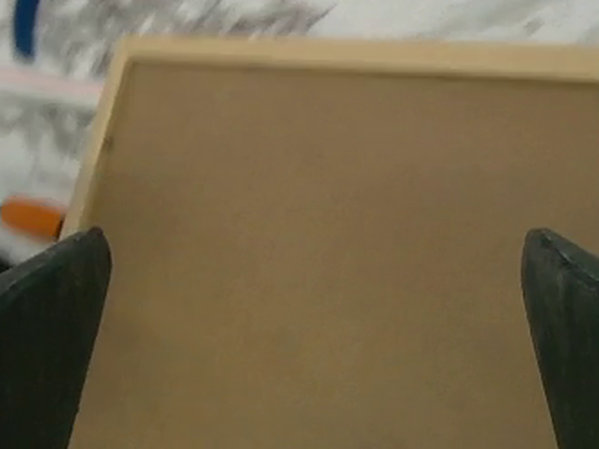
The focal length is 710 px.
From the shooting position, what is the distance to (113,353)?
1.391 ft

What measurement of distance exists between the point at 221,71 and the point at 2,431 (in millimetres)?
329

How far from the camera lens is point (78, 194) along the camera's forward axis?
470 mm

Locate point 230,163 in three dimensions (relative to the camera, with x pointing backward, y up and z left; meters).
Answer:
(-0.397, 0.034, 0.038)

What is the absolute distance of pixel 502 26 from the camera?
14.25 inches

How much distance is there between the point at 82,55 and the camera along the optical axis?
567 millimetres

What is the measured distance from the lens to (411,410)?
31.2 cm

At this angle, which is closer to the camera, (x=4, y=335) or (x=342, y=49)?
(x=4, y=335)

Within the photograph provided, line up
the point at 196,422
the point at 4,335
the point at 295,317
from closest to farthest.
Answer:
the point at 4,335 < the point at 295,317 < the point at 196,422

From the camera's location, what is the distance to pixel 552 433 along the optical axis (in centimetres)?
27.9

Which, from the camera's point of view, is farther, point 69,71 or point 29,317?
point 69,71

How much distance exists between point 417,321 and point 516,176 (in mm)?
77

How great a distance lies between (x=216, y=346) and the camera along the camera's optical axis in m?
0.380

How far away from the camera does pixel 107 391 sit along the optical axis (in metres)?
0.421

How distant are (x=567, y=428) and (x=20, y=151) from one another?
0.533 m

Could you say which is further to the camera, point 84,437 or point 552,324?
point 84,437

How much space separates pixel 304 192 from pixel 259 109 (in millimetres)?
61

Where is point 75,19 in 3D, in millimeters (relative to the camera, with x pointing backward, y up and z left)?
(-588, 172, 187)

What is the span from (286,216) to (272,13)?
0.164 m

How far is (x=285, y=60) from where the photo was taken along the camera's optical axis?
387 mm

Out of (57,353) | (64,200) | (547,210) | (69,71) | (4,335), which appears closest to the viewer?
(4,335)

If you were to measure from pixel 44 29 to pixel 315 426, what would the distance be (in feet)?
1.446

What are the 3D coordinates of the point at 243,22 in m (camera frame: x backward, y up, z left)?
(-0.473, 0.137, 0.038)
